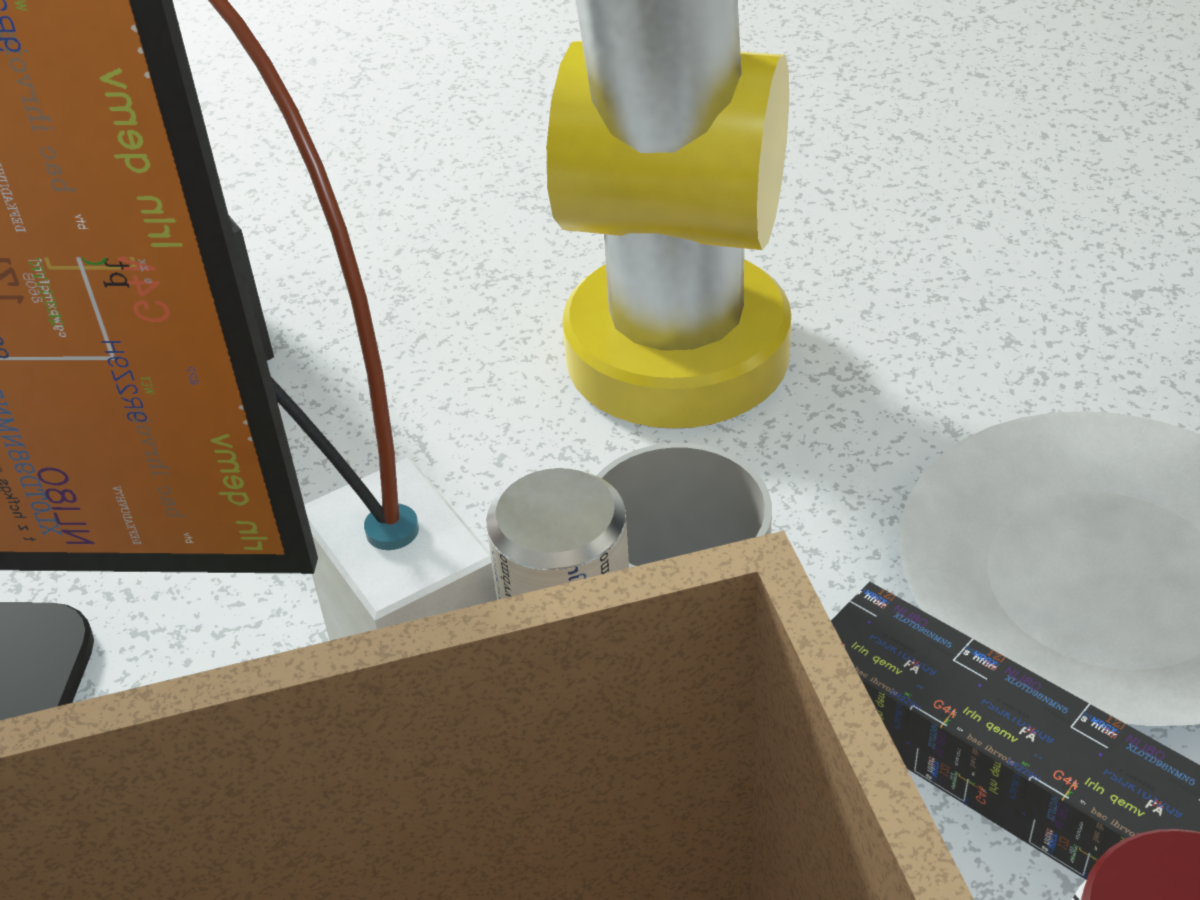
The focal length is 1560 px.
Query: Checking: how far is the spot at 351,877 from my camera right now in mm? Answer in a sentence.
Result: It's 486 millimeters away.
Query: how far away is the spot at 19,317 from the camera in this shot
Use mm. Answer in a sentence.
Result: It's about 501 millimeters away.
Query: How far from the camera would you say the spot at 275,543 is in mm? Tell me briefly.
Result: Depth: 567 millimeters.
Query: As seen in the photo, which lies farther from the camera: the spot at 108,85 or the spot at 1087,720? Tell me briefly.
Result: The spot at 1087,720, I'd say.
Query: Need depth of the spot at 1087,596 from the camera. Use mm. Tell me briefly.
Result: Somewhere near 710 millimeters.
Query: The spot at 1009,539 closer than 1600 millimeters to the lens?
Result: Yep.
